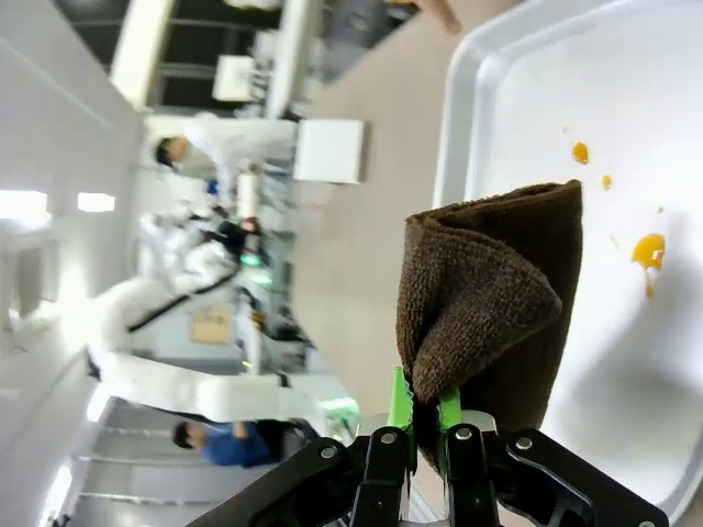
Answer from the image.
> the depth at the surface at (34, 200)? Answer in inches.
Roughly 93.1 inches
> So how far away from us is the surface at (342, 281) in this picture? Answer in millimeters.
Roughly 706 millimeters
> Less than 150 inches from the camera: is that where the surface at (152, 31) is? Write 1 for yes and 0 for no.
0
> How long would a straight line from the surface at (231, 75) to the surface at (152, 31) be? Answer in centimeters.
Roughly 200.7 centimeters
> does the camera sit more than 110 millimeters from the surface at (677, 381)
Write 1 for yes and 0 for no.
1
